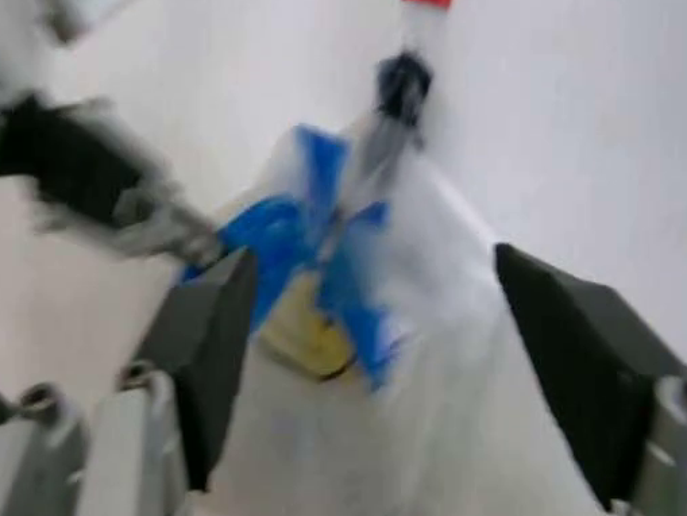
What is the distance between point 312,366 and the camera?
511 millimetres

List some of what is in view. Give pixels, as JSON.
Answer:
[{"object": "garbage bag", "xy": [350, 266]}]

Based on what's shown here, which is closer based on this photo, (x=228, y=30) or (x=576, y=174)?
(x=576, y=174)

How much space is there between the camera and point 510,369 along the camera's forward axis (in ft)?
1.467

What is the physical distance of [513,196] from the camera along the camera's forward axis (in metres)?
0.432

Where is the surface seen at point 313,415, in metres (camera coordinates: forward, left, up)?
(0.524, 0.036, -0.142)

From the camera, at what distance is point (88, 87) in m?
0.624

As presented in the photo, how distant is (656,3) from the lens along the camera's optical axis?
0.378 meters

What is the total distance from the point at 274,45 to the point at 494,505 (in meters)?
0.455

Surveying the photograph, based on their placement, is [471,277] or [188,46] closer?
[471,277]

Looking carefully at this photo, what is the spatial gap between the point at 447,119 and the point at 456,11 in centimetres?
7.8

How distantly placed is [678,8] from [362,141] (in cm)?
28.3

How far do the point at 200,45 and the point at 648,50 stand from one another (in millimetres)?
476

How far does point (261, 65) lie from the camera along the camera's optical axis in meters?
0.518

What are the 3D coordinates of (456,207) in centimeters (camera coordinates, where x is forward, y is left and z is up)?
(42.0, -10.7, 3.6)

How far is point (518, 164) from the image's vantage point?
0.427 meters

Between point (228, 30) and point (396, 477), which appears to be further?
point (228, 30)

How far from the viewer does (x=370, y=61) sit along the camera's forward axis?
0.470 meters
